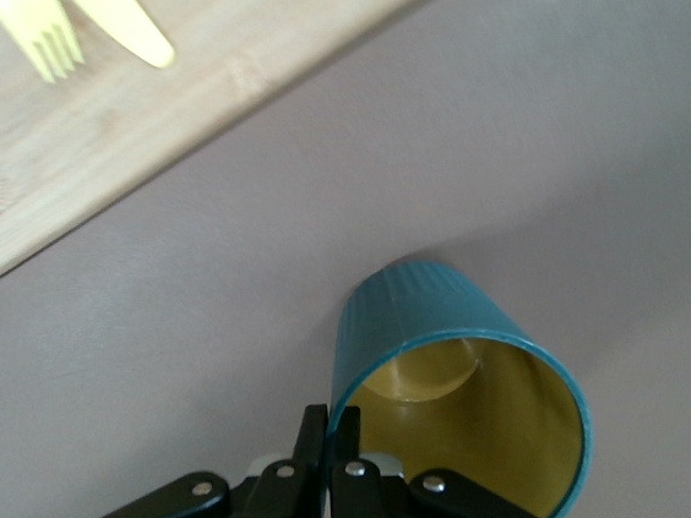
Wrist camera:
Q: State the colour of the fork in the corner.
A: The fork is pale yellow.
Q: The point at (392, 118) is how far from the camera? I need it in cm.
A: 21.4 centimeters
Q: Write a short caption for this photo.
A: Robot gripper holding a cup
Q: Guess how far the cup located at (458, 392) is from the lens. I need it in cm.
A: 22.6 centimeters
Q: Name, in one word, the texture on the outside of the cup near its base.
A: Ribbed
Q: what depth is the point at (237, 441) at
I need it in cm.
A: 25.7 centimeters
